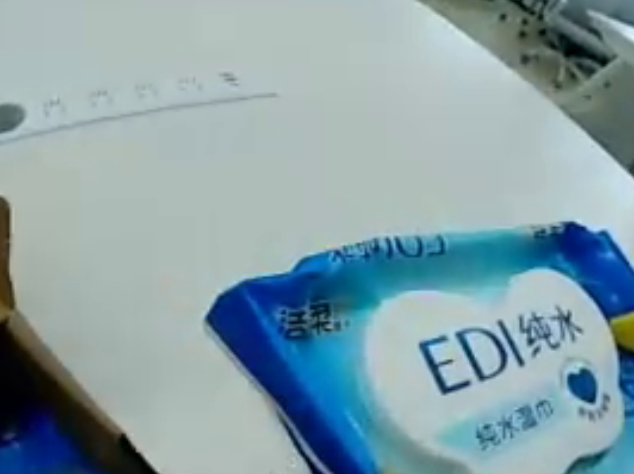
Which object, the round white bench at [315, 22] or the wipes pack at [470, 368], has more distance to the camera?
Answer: the round white bench
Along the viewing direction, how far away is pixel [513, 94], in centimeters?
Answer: around 65.0 cm
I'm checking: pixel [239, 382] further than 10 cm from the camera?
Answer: yes
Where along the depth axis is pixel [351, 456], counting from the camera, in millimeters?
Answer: around 105 mm
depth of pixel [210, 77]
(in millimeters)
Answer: around 454 mm
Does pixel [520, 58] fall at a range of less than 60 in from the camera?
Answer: no
